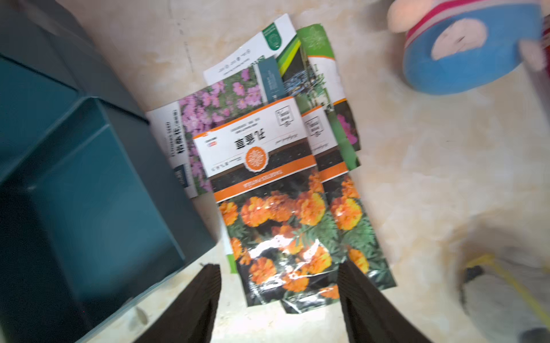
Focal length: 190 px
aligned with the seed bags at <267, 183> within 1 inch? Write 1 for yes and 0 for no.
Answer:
1
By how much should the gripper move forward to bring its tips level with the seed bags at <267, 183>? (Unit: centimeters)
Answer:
~10.0 centimeters
